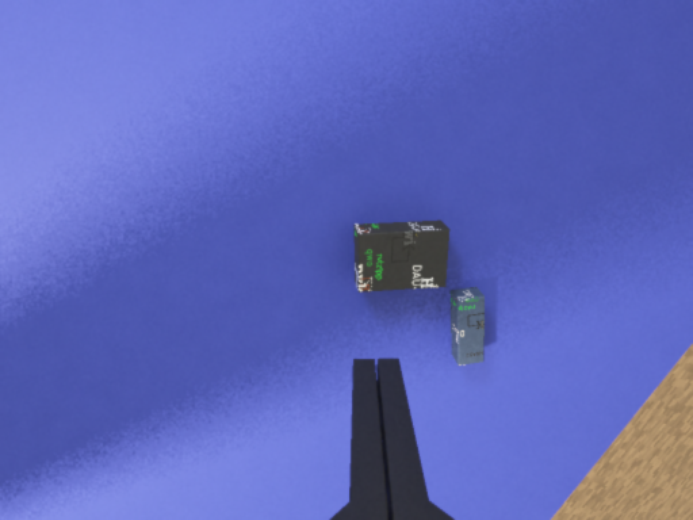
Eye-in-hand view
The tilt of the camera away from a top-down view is 23°.
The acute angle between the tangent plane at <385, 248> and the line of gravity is 90°.
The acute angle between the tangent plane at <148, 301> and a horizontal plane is 0°.
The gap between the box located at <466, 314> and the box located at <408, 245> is 15mm.
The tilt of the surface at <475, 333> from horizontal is 1°.
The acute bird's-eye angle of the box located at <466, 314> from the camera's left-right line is 84°.
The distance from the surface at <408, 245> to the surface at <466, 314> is 67mm.
